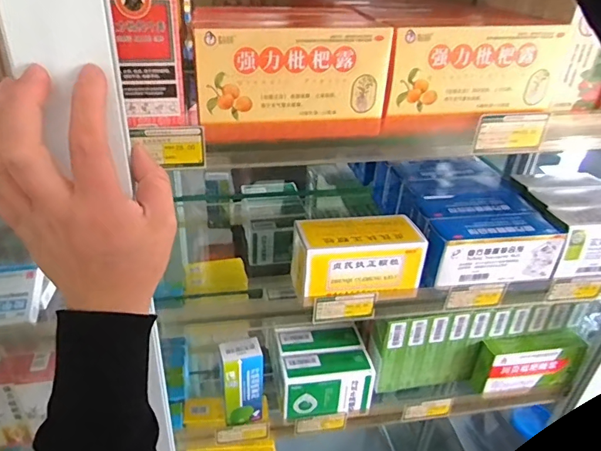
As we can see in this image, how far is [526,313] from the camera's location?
0.671m

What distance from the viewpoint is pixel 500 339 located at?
26.33 inches

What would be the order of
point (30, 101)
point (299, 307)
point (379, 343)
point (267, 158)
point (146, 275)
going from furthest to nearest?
point (379, 343), point (299, 307), point (267, 158), point (146, 275), point (30, 101)

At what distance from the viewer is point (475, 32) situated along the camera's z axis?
0.398 meters

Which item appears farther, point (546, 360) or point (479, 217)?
point (546, 360)

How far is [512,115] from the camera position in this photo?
1.461ft

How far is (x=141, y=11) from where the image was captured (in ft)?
1.096

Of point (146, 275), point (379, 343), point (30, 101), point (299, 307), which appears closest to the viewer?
point (30, 101)

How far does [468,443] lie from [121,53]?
1072mm

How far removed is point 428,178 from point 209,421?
1.687ft

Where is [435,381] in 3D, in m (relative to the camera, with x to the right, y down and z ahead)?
(0.198, 0.230, 0.697)

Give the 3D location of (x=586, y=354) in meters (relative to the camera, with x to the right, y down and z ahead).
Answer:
(0.405, 0.183, 0.688)

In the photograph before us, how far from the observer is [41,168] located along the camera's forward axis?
242 millimetres

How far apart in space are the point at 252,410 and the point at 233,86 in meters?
0.432

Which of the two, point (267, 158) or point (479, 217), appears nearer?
point (267, 158)

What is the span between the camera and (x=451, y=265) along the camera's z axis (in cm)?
53.4

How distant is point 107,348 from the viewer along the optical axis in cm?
30.5

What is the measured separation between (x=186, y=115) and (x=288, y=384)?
371 millimetres

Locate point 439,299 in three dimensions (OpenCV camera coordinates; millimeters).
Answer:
(161, 86, 551)

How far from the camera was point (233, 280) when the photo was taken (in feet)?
3.396

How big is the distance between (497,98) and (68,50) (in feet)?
1.184

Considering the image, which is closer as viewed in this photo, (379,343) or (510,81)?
(510,81)

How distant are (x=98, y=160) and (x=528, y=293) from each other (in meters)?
0.524
